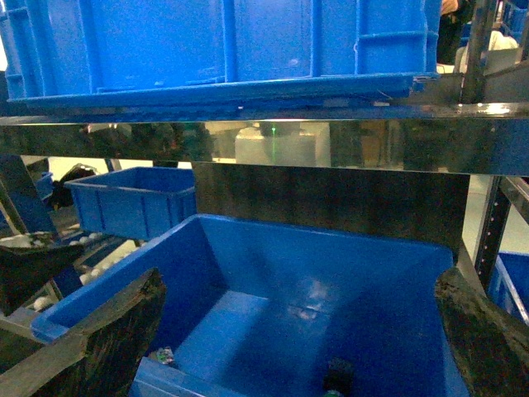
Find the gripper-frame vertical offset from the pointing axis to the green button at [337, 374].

14.3 inches down

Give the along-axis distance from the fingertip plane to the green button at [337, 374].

7.8 inches

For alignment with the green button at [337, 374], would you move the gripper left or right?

right

